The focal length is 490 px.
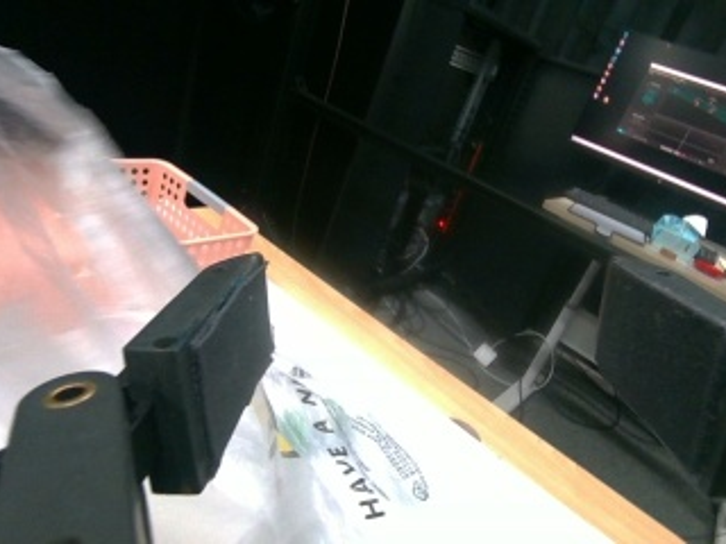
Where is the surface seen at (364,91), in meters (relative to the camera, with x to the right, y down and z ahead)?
(0.006, -0.564, 1.542)

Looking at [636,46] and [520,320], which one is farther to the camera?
[520,320]

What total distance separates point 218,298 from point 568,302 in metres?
1.714

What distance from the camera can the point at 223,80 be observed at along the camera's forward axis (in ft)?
4.990

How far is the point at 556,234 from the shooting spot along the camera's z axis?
3.616 ft

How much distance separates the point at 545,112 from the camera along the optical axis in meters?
1.915

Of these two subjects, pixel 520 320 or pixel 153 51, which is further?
pixel 520 320

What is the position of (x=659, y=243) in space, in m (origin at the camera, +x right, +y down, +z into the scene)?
(0.753, -0.072, 1.203)

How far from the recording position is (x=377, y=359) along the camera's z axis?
0.591 metres

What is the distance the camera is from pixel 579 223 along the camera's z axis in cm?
119.3

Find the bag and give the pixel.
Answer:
(5, 261)

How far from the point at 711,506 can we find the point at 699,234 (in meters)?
0.974

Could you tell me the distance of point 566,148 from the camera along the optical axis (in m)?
1.860

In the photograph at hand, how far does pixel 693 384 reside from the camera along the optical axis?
0.239 ft

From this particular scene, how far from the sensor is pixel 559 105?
6.135ft

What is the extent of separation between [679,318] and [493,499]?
0.407 metres

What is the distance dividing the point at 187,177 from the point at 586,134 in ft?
4.341

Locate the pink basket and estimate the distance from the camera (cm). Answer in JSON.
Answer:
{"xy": [191, 216], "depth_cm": 63.8}

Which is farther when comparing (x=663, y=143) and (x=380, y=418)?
(x=663, y=143)
